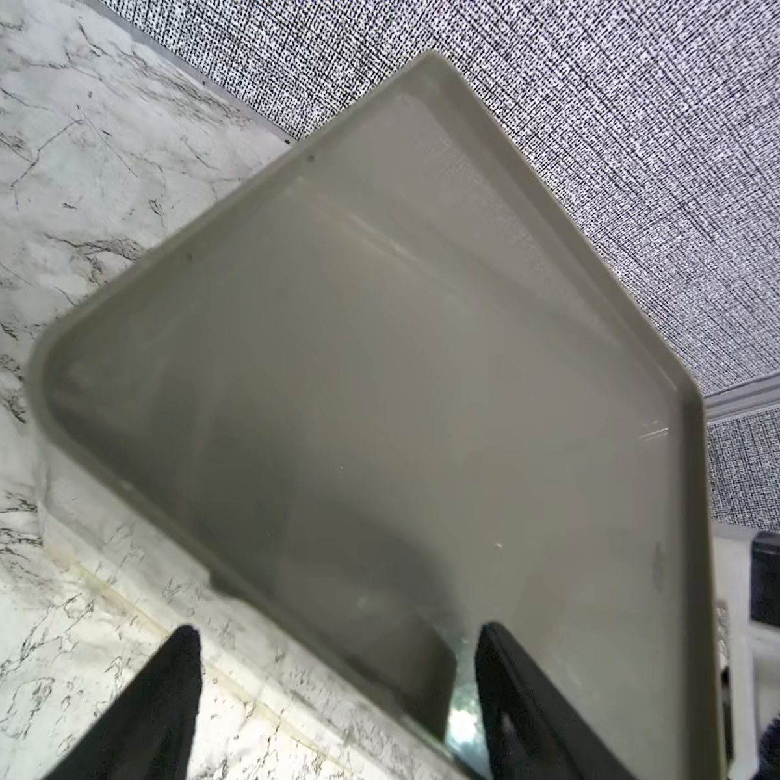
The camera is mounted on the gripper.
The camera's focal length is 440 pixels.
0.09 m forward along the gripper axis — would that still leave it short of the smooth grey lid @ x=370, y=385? nope
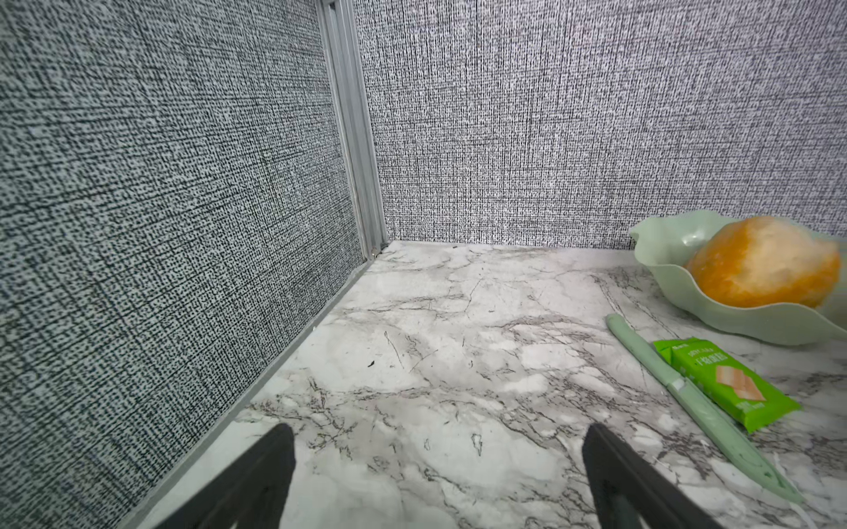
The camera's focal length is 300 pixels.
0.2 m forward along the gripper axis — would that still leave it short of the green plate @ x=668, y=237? yep
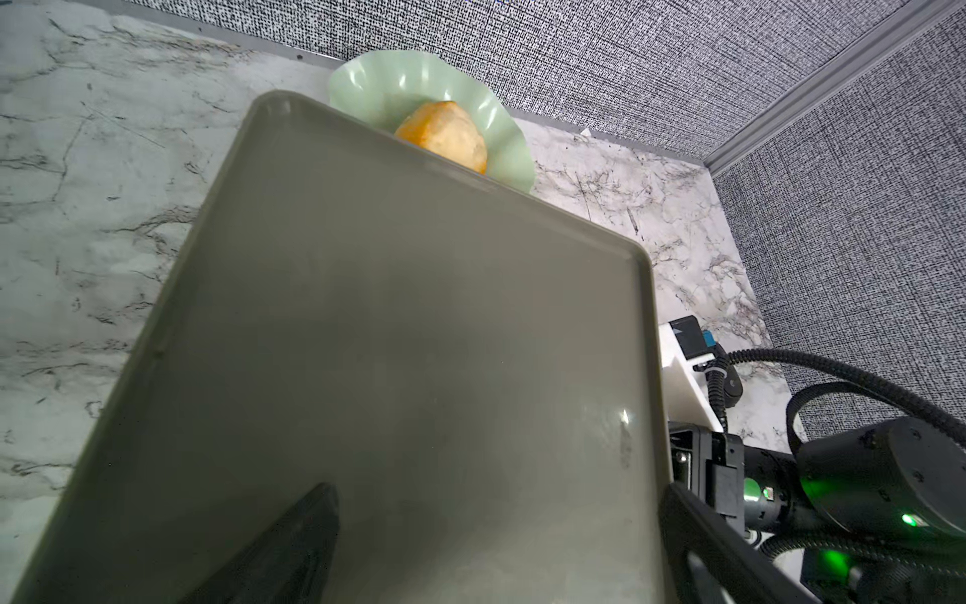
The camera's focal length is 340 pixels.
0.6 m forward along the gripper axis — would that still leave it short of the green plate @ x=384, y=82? nope
